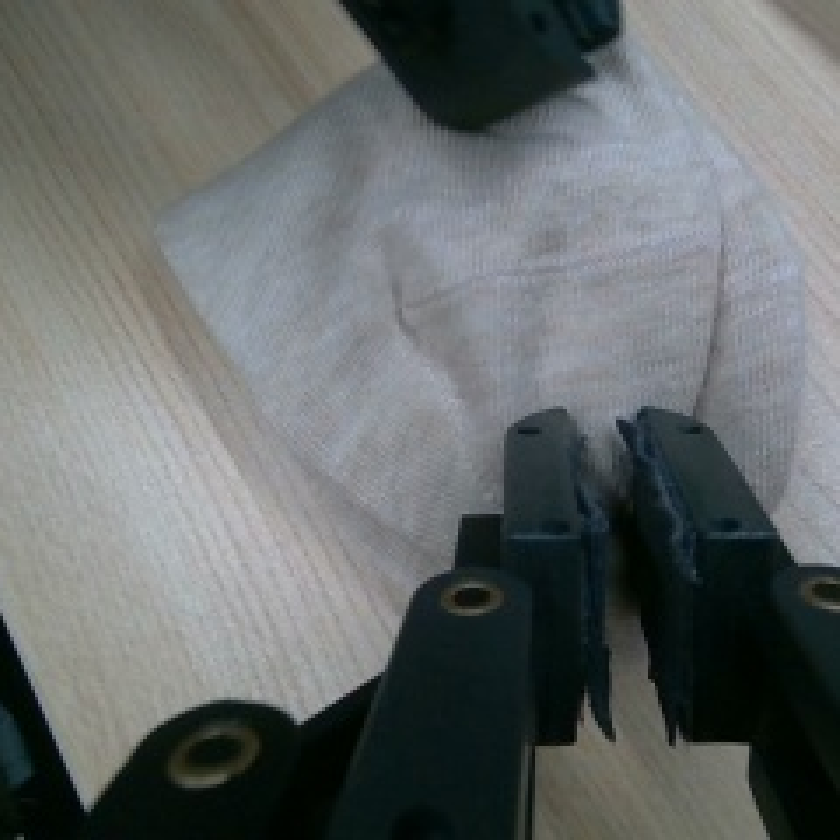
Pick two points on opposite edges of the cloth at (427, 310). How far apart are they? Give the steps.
True span ≈ 7.7 cm
Edge pixels: (222, 343), (796, 251)
Apparent span = sqrt((796 - 222)^2 + (343 - 251)^2) = 581 px
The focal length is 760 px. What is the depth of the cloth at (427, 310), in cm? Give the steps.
Depth = focal length * true span / apparent span = 760 * 7.7 / 581 = 10.1 cm
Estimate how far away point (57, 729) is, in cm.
11.0
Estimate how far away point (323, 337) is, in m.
0.10
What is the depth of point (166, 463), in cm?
12.4
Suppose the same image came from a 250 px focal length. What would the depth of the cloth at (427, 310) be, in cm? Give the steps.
Depth = focal length * true span / apparent span = 250 * 7.7 / 581 = 3.3 cm
